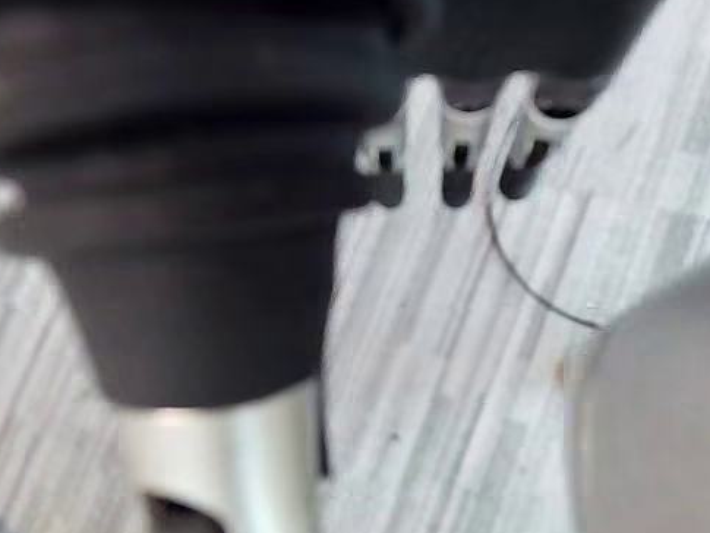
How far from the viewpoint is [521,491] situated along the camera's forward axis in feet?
1.676

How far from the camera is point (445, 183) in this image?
0.573 feet

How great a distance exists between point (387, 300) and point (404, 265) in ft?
0.201

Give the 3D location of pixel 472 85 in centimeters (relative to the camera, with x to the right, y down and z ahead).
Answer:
(2.2, -3.3, 8.3)

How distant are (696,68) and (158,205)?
78.6 cm

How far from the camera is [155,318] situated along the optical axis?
8.8 centimetres

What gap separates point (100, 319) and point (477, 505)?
0.561m

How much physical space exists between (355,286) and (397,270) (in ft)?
0.240

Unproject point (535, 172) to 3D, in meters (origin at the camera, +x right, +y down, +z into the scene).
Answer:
(0.064, -0.034, 0.155)

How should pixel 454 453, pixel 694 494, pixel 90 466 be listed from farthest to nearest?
pixel 90 466, pixel 454 453, pixel 694 494

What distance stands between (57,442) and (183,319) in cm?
94.8

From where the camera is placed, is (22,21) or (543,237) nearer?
(22,21)

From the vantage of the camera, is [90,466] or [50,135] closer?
[50,135]

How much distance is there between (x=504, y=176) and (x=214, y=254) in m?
0.117

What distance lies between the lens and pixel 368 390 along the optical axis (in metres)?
0.632

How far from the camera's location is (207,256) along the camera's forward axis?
83mm

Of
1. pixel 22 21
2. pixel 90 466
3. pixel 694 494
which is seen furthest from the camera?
pixel 90 466

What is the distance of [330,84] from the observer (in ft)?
0.173

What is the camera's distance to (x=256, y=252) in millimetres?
82

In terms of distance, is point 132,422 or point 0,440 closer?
point 132,422

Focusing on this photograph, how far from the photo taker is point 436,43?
6.2 cm

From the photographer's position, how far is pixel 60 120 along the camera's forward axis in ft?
0.249

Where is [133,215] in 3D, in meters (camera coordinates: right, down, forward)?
(-0.038, -0.009, 0.080)
